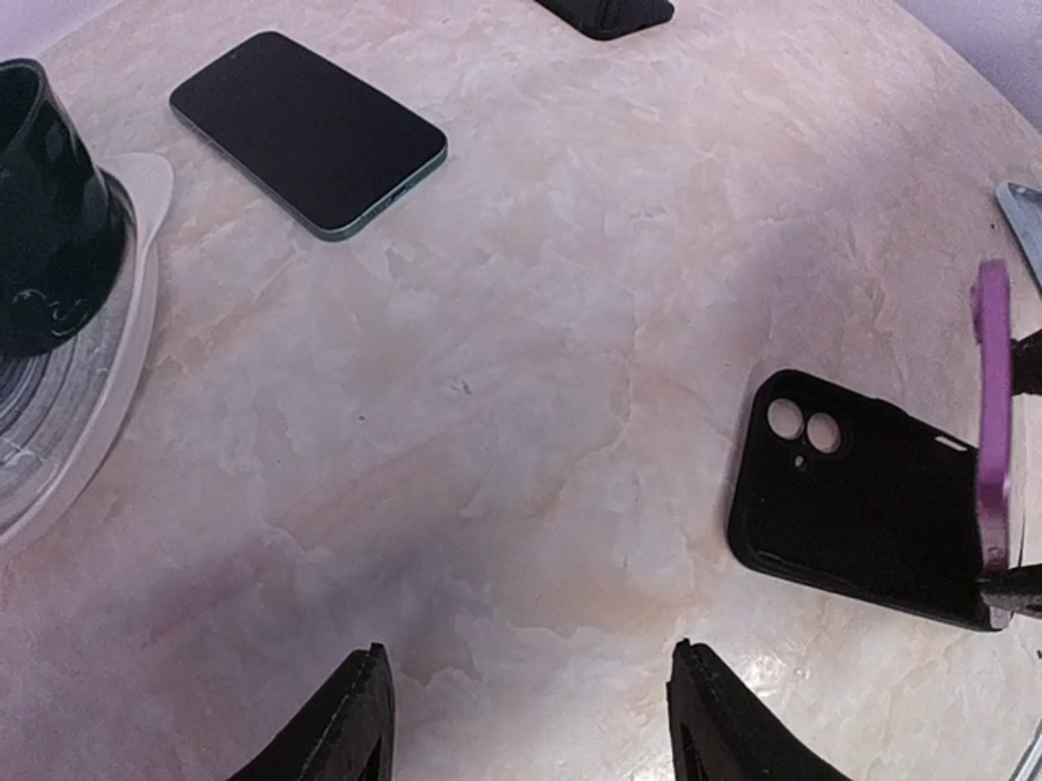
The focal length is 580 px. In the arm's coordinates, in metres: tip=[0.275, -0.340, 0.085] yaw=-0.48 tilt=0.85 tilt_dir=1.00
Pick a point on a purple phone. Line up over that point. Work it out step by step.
Purple phone: pixel (993, 280)
Going straight down, the gripper lands at: (503, 650)
Error right in the image: about 0.113 m
Error up in the image: about 0.075 m
Image right, in the arm's axes = (cos(yaw), sin(yaw)) = (cos(-0.48), sin(-0.48)) = (0.887, -0.462)
Image up, in the arm's axes = (-sin(yaw), cos(yaw)) = (0.462, 0.887)
Move = error right * image right + error up * image up = 0.113 * (0.887, -0.462) + 0.075 * (0.462, 0.887) = (0.135, 0.014) m
Target = tip + move = (0.275, -0.340) + (0.135, 0.014) = (0.410, -0.326) m
Distance to move = sqrt(0.135^2 + 0.014^2) = 0.136 m
Already lined up (within 0.02 m)? 0.136 >= 0.02, so no
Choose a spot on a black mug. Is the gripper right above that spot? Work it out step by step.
Black mug: pixel (62, 220)
Going straight down, the gripper lands at: (503, 650)
Error right in the image: about -0.152 m
Error up in the image: about 0.121 m
Image right, in the arm's axes = (cos(yaw), sin(yaw)) = (cos(-0.48), sin(-0.48)) = (0.887, -0.462)
Image up, in the arm's axes = (-sin(yaw), cos(yaw)) = (0.462, 0.887)
Move = error right * image right + error up * image up = -0.152 * (0.887, -0.462) + 0.121 * (0.462, 0.887) = (-0.079, 0.178) m
Target = tip + move = (0.275, -0.340) + (-0.079, 0.178) = (0.196, -0.162) m
Distance to move = sqrt((-0.079)^2 + 0.178^2) = 0.195 m
Lined up (within 0.02 m)? 0.195 >= 0.02, so no
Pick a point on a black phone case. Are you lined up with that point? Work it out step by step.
Black phone case: pixel (870, 521)
Going straight down, the gripper lands at: (503, 650)
Error right in the image: about 0.138 m
Error up in the image: about 0.034 m
Image right, in the arm's axes = (cos(yaw), sin(yaw)) = (cos(-0.48), sin(-0.48)) = (0.887, -0.462)
Image up, in the arm's axes = (-sin(yaw), cos(yaw)) = (0.462, 0.887)
Move = error right * image right + error up * image up = 0.138 * (0.887, -0.462) + 0.034 * (0.462, 0.887) = (0.138, -0.034) m
Target = tip + move = (0.275, -0.340) + (0.138, -0.034) = (0.413, -0.374) m
Distance to move = sqrt(0.138^2 + (-0.034)^2) = 0.142 m
Lined up (within 0.02 m)? 0.142 >= 0.02, so no
